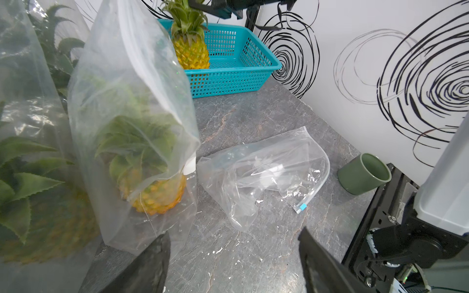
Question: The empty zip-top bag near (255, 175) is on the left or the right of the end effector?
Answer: right

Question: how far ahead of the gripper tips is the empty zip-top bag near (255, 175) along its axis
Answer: 0.265 m

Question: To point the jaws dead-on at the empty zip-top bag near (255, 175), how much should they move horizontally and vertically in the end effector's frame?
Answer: right by 0.056 m / down by 0.149 m

